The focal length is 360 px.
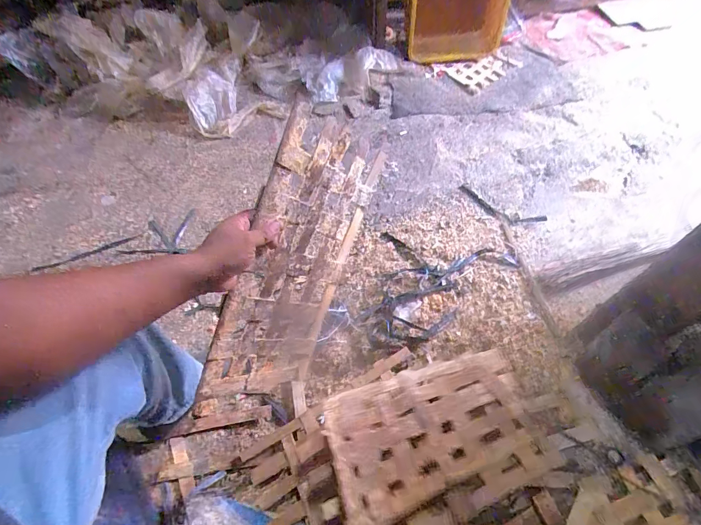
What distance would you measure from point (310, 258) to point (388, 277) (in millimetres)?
460

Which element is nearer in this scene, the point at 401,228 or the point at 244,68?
the point at 401,228

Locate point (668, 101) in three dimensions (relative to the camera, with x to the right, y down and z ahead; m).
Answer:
(1.214, -0.614, 1.381)

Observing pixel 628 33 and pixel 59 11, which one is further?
pixel 628 33

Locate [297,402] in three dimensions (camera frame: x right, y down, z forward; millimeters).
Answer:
(-120, 321, 828)

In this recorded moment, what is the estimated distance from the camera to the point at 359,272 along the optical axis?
104.6cm

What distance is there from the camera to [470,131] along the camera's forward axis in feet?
4.57

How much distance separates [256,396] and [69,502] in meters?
0.47

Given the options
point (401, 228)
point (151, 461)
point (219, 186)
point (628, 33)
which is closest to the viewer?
point (151, 461)

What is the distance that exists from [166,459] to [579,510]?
823 millimetres

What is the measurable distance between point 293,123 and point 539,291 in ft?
2.61

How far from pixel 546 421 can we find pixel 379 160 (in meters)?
0.92

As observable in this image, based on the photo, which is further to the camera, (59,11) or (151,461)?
(59,11)

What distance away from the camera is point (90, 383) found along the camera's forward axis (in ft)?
1.38

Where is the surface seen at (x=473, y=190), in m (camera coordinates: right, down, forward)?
(0.410, -0.242, 1.209)

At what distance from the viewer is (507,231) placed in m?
1.11

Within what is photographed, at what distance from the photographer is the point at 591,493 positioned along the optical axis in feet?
2.19

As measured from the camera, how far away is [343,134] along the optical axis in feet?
1.88

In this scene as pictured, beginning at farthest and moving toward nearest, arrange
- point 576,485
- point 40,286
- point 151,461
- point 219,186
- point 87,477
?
point 219,186, point 151,461, point 576,485, point 87,477, point 40,286

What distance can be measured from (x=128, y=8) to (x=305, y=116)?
5.469 feet

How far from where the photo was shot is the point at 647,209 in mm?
1118

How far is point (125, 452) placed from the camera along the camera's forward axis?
30.44 inches

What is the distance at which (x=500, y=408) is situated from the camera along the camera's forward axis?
0.76 metres
